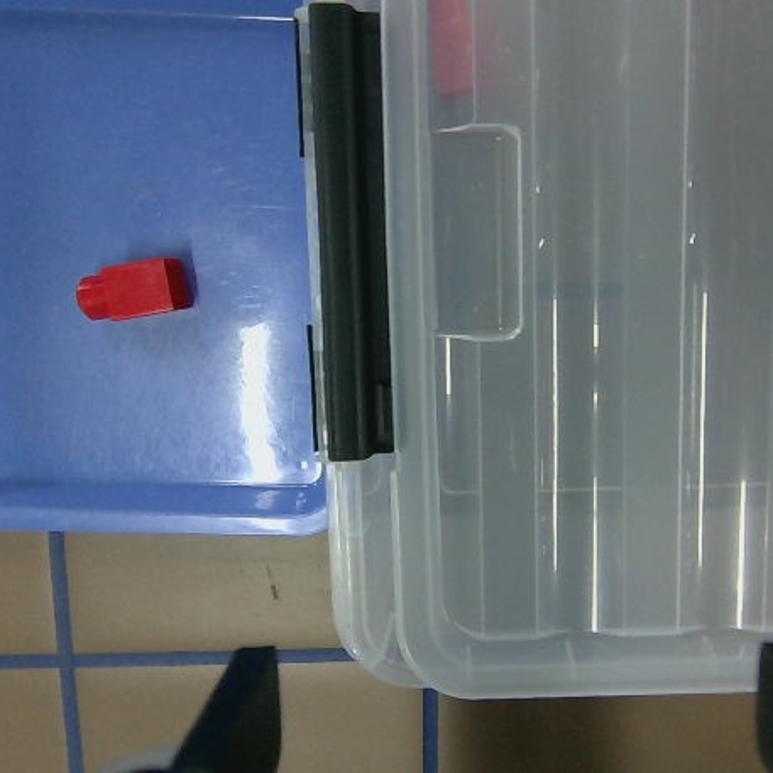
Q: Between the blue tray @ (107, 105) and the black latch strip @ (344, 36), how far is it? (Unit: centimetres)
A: 23.6 cm.
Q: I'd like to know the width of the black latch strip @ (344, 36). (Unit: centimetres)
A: 2.5 cm.
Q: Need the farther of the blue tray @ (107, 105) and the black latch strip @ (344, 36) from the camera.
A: The blue tray.
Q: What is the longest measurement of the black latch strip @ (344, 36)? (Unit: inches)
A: 6.9 in.
